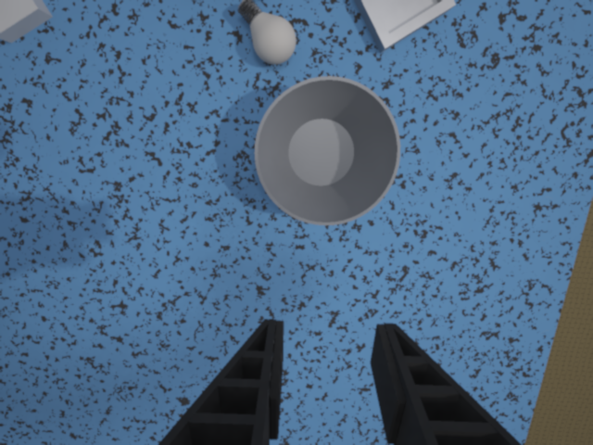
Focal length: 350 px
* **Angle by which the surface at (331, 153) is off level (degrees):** 0 deg
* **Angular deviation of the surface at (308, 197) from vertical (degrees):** 26 deg
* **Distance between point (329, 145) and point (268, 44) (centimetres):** 10.7cm
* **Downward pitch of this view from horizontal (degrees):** 78 deg
